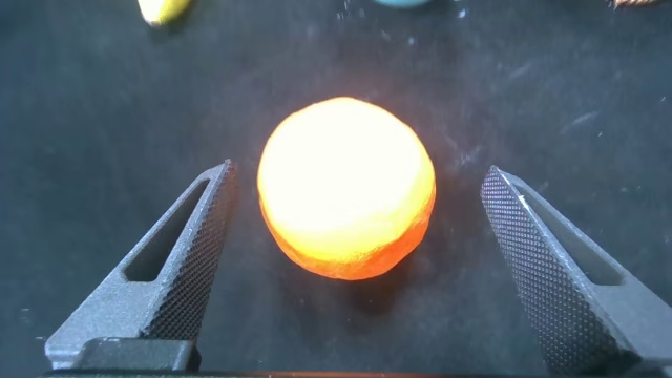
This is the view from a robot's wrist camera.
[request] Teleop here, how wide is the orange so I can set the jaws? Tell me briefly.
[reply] About 6.3 centimeters across.
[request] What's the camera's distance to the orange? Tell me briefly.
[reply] Close to 11.3 centimeters.
